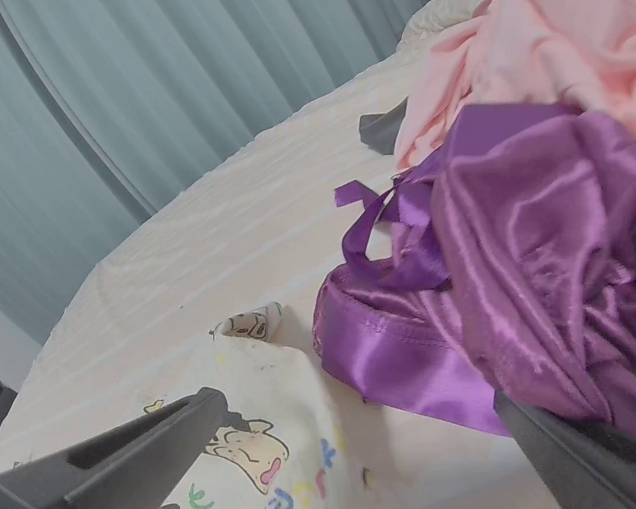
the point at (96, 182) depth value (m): 1.221
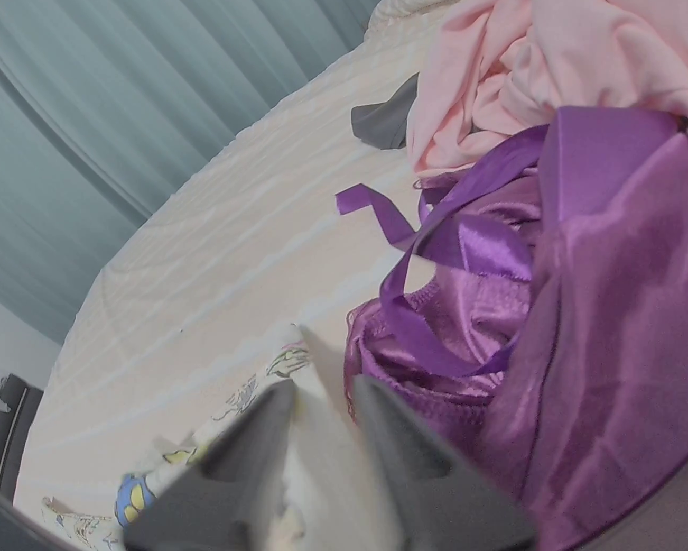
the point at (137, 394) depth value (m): 0.231
